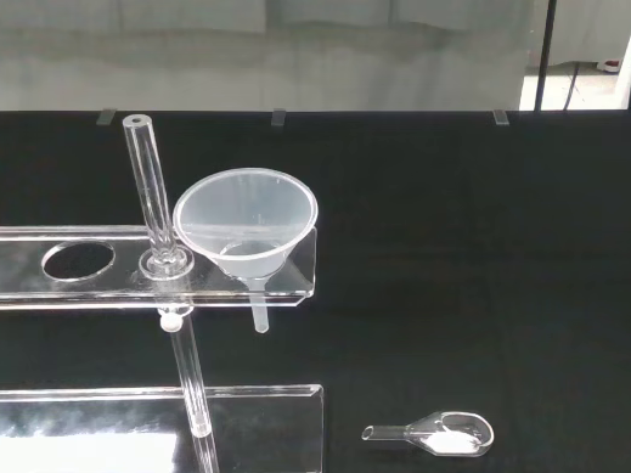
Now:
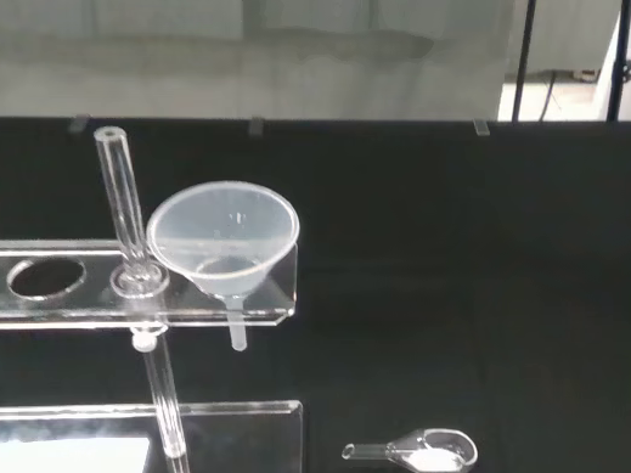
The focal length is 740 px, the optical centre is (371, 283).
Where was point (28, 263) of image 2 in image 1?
[60, 247]
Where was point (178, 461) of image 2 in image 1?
[204, 440]
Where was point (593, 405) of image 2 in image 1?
[610, 389]
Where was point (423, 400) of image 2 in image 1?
[441, 384]
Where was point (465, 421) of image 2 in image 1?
[480, 404]
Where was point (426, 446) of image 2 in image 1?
[443, 428]
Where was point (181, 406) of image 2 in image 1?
[207, 389]
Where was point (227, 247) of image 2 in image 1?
[250, 232]
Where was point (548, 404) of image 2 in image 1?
[565, 388]
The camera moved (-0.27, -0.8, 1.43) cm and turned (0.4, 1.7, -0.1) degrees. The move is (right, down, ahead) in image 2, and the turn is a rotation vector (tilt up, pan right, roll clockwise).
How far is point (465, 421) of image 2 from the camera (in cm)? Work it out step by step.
Match in image 1: (480, 404)
Lens distortion: small
Without the rotation = (480, 404) rotated by (-0.4, -1.7, 0.1) degrees = (458, 409)
Disparity in y = 409 - 421 = -12 px
Pixels from centre = 409 - 283 = 126 px
Depth = (focal length * move down - pixels from centre * move ahead) / disparity = (740 * (-0.8) - 126 * 1.43) / (-12) = (-592 - 180.18) / (-12) = -772.18 / (-12) = 64.3 cm
